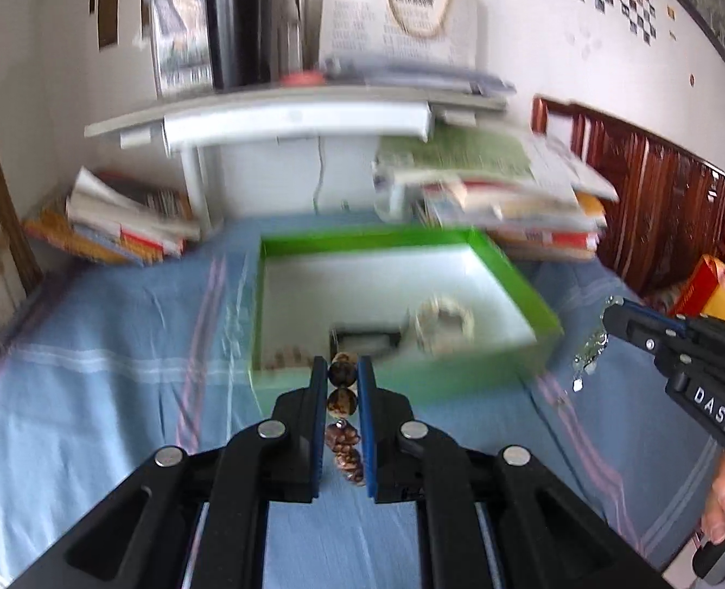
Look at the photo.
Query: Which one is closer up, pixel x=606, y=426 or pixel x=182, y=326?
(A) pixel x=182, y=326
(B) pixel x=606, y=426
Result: B
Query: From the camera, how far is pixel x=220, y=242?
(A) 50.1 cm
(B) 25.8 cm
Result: A
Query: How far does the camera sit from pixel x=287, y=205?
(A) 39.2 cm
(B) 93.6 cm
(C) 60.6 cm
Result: C
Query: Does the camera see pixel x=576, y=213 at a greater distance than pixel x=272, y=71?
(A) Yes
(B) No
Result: A
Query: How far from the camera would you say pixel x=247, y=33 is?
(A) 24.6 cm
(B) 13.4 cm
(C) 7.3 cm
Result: A
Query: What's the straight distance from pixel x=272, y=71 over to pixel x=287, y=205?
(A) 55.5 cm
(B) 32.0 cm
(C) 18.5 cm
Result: B
